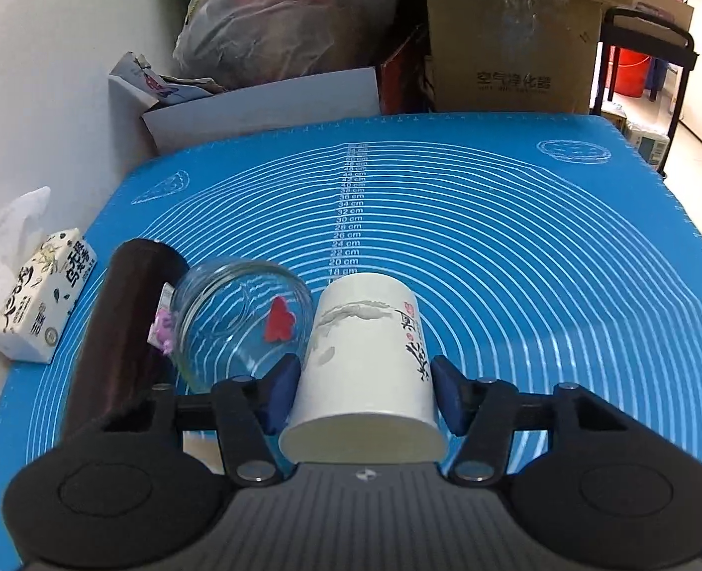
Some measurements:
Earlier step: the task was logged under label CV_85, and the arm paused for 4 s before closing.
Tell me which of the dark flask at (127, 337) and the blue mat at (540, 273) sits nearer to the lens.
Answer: dark flask
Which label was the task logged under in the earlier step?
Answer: The task was logged under label CV_85.
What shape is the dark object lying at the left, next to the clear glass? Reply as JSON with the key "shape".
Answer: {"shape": "cylinder"}
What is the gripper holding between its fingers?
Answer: A white paper cup
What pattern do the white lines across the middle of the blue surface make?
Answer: The white lines form a set of evenly nested rings, one inside another.
